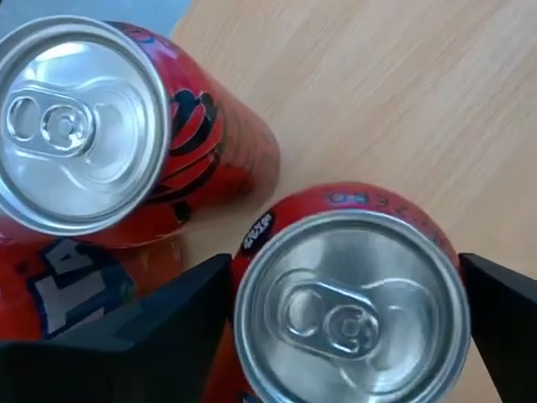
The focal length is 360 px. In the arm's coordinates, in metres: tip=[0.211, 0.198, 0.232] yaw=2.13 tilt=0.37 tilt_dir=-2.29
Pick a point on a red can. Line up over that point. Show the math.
Red can: pixel (348, 297)
Going straight down, the gripper lands at: (339, 268)
Error right in the picture ~ 0.003 m
Error up in the picture ~ -0.003 m
Picture right, in the arm's axes = (cos(yaw), sin(yaw)) = (cos(2.13), sin(2.13)) = (-0.531, 0.848)
Picture up, in the arm's axes = (-sin(yaw), cos(yaw)) = (-0.848, -0.531)
Move = error right * picture right + error up * picture up = 0.003 * (-0.531, 0.848) + (-0.003) * (-0.848, -0.531) = (0.001, 0.004) m
New position = tip + move = (0.211, 0.198) + (0.001, 0.004) = (0.212, 0.202) m
Length of the move = sqrt(0.001**2 + 0.004**2) = 0.004 m
Lined up already (within 0.02 m)? 0.004 < 0.02, so yes
